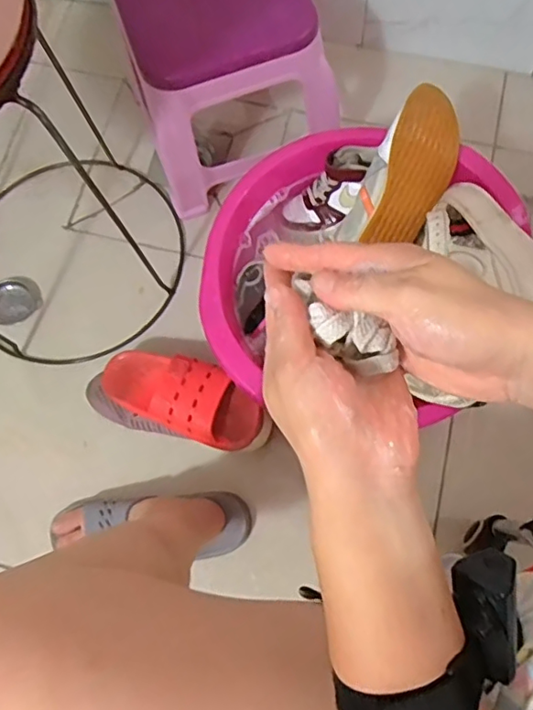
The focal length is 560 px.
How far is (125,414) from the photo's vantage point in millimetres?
784

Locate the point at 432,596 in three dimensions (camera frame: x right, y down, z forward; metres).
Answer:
(0.082, 0.119, 0.277)

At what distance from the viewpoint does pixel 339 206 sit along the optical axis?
0.731 m

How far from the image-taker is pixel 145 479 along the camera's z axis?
804mm

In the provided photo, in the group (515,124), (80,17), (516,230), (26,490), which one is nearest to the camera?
(516,230)

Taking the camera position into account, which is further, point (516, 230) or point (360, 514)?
point (516, 230)

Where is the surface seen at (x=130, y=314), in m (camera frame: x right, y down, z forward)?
(-0.209, -0.064, 0.879)

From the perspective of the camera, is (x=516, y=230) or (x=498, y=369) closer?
(x=498, y=369)

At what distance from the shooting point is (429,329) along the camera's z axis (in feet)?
0.843

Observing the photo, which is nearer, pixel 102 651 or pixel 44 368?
pixel 102 651

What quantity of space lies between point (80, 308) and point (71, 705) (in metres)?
0.667

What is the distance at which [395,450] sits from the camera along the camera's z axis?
28.0 centimetres

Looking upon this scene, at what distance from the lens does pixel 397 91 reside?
2.974 feet

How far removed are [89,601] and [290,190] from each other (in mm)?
580

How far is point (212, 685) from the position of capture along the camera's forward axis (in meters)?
0.327

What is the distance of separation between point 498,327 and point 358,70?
0.859 m

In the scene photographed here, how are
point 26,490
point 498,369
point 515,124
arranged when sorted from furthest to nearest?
point 515,124 → point 26,490 → point 498,369

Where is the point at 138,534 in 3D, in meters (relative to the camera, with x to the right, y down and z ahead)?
(-0.107, 0.151, 0.486)

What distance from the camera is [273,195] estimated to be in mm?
756

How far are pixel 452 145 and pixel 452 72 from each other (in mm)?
301

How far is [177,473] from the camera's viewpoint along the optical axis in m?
0.804

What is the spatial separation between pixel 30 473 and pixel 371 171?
0.629 metres

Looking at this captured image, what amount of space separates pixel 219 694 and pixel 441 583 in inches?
5.67
